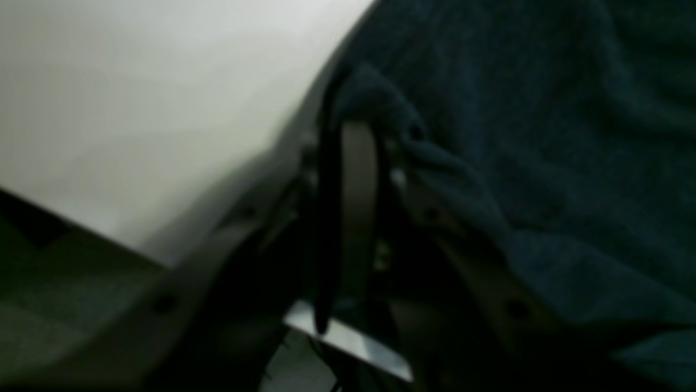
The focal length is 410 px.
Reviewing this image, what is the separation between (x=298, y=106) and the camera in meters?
0.121

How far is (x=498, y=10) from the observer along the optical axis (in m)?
0.133

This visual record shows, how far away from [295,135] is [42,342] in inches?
34.78

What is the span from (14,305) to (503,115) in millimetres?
902

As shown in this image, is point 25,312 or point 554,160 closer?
point 554,160

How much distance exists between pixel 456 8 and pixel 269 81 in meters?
0.063

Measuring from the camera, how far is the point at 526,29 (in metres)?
0.139

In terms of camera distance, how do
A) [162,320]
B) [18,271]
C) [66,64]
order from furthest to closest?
[18,271] → [66,64] → [162,320]

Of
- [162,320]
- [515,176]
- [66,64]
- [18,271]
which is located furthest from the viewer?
[18,271]

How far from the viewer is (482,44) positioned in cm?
13.4

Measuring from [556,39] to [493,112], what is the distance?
0.035m

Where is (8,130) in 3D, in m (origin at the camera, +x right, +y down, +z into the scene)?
(-0.083, -0.016, 0.098)

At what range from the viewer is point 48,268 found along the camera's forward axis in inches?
28.92

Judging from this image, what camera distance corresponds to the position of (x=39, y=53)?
9.6 cm

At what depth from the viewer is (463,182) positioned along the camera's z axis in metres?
0.140

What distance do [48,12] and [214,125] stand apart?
47 mm

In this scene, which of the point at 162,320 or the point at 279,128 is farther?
the point at 279,128

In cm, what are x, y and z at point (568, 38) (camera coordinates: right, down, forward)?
(7.8, -5.6, 14.3)

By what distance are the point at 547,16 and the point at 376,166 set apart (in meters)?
0.091

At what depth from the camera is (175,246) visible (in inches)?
4.70

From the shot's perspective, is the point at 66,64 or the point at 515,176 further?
the point at 515,176

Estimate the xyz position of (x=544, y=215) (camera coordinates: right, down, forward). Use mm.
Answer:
(76, 7, 160)

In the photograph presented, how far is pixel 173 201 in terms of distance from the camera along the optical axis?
116 mm
